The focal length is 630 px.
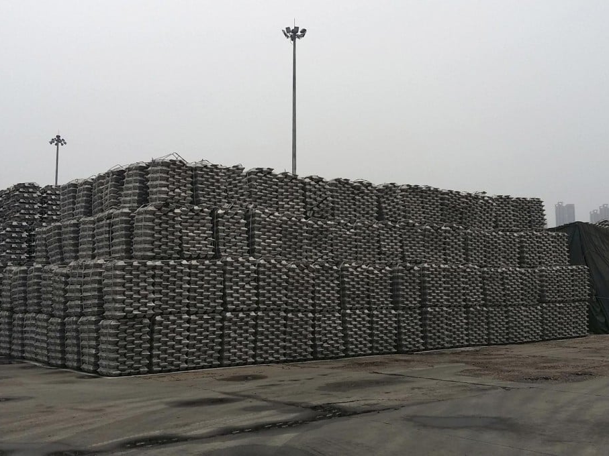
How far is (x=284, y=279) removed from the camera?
1789 cm

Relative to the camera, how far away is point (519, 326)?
927 inches

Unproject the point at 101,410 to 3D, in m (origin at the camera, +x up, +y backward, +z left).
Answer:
(-3.06, -10.57, 3.41)

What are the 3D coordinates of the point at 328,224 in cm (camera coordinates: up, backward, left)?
(9, -1962, -75)

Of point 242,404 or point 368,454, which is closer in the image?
point 368,454

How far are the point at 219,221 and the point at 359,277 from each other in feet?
16.9

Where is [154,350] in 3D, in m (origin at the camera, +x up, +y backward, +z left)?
(-3.00, -15.42, 3.66)

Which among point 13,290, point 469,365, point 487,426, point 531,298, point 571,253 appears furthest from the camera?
point 571,253

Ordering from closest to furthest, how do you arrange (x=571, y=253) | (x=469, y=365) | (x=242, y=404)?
(x=242, y=404) → (x=469, y=365) → (x=571, y=253)

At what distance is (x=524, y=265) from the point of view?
24279 millimetres

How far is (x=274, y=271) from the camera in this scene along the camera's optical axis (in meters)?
17.8

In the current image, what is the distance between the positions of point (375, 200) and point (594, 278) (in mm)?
13077

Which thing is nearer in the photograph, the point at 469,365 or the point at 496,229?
the point at 469,365

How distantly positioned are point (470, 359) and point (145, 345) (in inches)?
364

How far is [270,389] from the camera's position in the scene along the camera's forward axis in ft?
41.9

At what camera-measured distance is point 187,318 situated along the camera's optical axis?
16.0 meters

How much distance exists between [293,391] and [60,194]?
38.4 ft

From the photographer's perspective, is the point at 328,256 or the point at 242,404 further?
the point at 328,256

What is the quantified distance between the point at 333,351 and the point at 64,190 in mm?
9703

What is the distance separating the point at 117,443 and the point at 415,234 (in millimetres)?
14986

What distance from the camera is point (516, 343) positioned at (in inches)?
922

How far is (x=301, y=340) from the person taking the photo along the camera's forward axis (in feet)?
59.6

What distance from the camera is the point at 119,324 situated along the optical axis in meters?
15.0
